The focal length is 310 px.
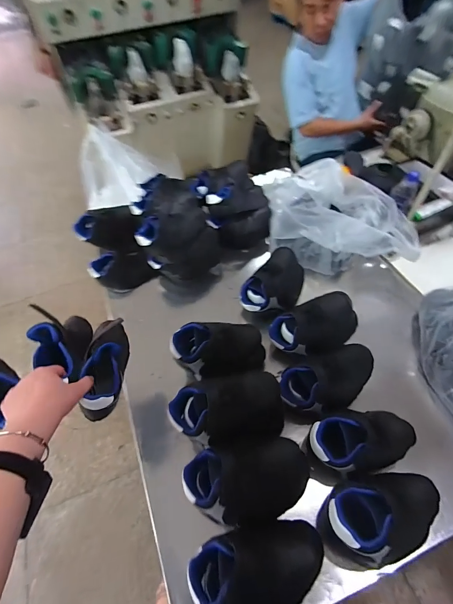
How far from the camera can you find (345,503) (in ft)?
1.74

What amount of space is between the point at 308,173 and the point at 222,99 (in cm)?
113.4

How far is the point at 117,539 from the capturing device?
1197 mm

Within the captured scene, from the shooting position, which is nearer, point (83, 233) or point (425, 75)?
point (83, 233)

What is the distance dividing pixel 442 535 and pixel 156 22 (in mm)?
2356

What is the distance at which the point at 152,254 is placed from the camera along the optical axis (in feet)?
2.97

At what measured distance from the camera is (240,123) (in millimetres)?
2020

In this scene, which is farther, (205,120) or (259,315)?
(205,120)

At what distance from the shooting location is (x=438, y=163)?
0.82m

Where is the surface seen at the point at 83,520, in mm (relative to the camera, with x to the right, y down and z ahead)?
(-562, 860, 1238)

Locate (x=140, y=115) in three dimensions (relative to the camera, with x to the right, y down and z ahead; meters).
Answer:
(-0.500, -1.083, 1.829)

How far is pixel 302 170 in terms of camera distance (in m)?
1.12

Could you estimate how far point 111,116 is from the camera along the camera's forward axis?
1672 mm

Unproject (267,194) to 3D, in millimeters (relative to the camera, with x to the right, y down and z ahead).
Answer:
(143, -374, 1095)

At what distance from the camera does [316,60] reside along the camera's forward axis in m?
1.53

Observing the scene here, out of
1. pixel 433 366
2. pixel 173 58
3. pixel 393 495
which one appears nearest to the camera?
pixel 393 495

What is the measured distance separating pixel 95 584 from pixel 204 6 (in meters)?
2.70

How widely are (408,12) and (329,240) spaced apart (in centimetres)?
136.1

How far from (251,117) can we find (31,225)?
172.1cm

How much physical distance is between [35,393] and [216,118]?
199.0cm

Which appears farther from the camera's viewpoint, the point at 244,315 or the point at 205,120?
the point at 205,120

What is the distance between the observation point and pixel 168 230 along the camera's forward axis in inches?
34.32

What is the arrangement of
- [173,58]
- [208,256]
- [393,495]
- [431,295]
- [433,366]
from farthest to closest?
[173,58], [208,256], [431,295], [433,366], [393,495]
